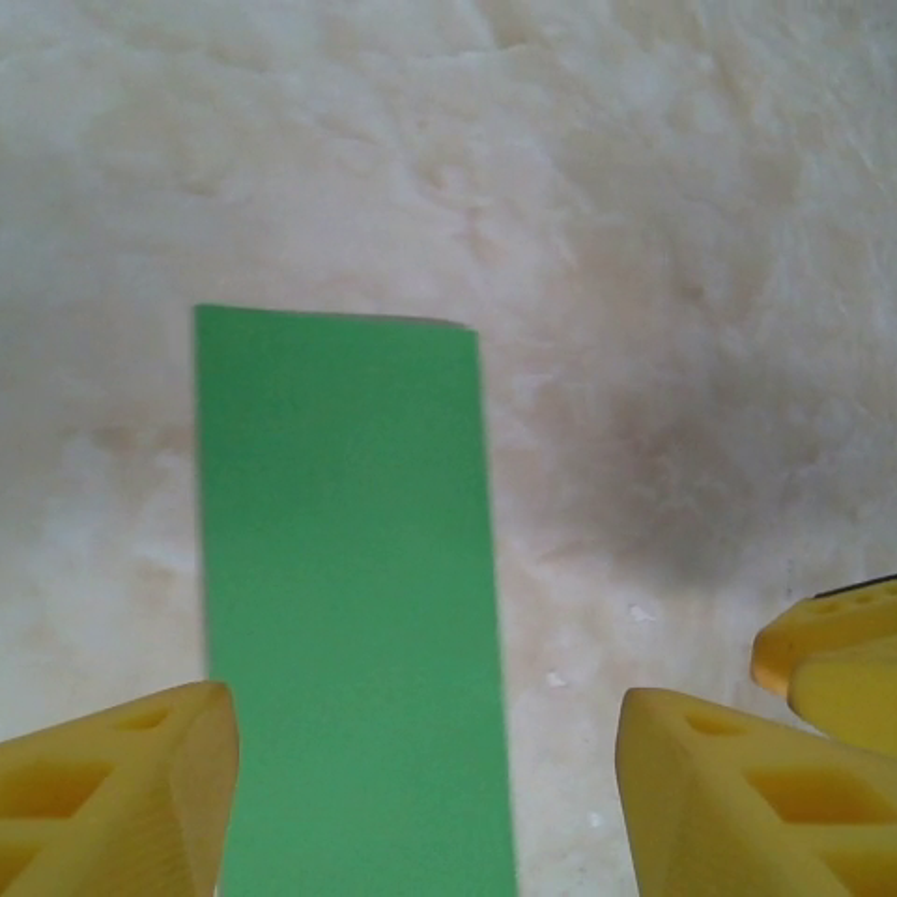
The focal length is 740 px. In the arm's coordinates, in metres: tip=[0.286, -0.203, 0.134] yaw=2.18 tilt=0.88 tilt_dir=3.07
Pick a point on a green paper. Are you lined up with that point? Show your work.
Green paper: at (348, 527)
Where the gripper would land, going straight down: (148, 656)
Error right in the image ~ 0.057 m
Error up in the image ~ 0.036 m
Image right, in the arm's axes = (cos(yaw), sin(yaw)) = (cos(2.18), sin(2.18)) = (-0.572, 0.820)
Image up, in the arm's axes = (-sin(yaw), cos(yaw)) = (-0.820, -0.572)
Move = error right * image right + error up * image up = 0.057 * (-0.572, 0.820) + 0.036 * (-0.820, -0.572) = (-0.062, 0.026) m
New position = tip + move = (0.286, -0.203) + (-0.062, 0.026) = (0.224, -0.177) m
Distance to move = sqrt((-0.062)**2 + 0.026**2) = 0.067 m
Lined up (within 0.02 m)? 0.067 >= 0.02, so no
